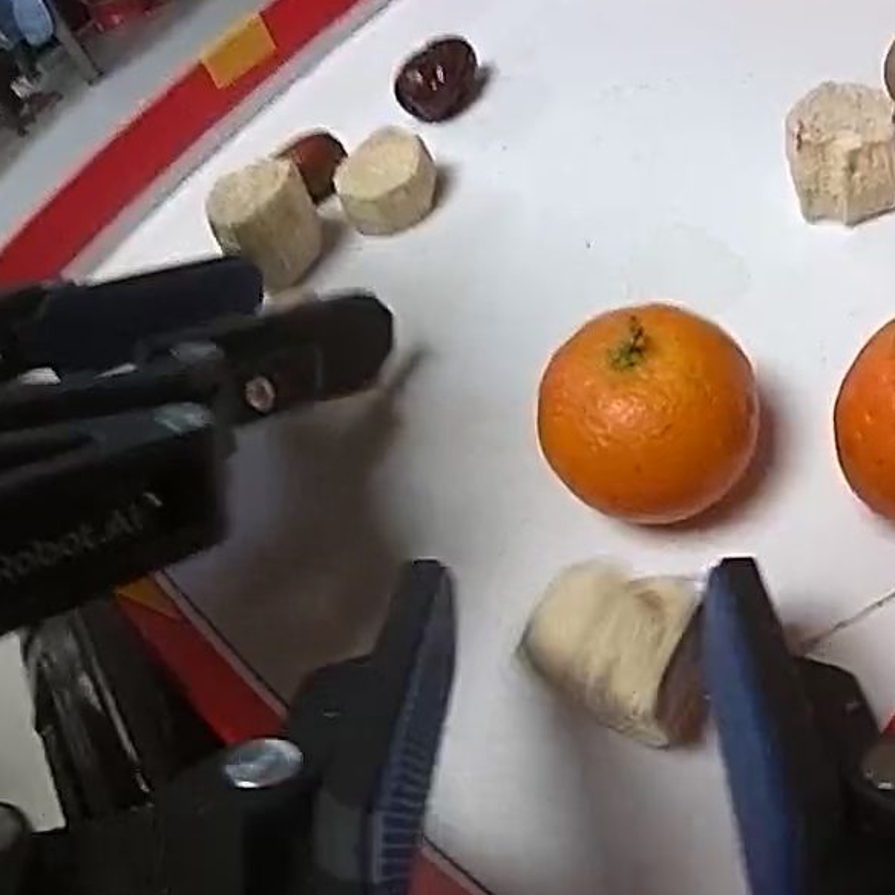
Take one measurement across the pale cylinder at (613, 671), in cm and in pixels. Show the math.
Physical size ≈ 2.1 cm
Edge pixels: (604, 725), (632, 571)
Apparent size = sqrt((632 - 604)^2 + (725 - 571)^2) = 157 px
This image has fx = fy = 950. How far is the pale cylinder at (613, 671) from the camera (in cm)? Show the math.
Depth = focal length * physical size / apparent size = 950 * 2.1 / 157 = 12.7 cm
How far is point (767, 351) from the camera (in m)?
0.17
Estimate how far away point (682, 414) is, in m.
0.14
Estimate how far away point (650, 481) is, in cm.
13.7
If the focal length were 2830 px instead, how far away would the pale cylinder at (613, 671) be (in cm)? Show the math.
Depth = focal length * physical size / apparent size = 2830 * 2.1 / 157 = 37.9 cm
